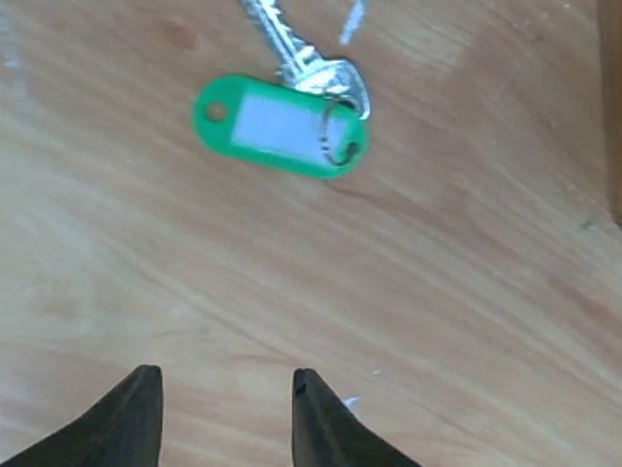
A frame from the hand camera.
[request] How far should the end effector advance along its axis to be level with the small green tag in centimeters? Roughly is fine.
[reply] ~7 cm
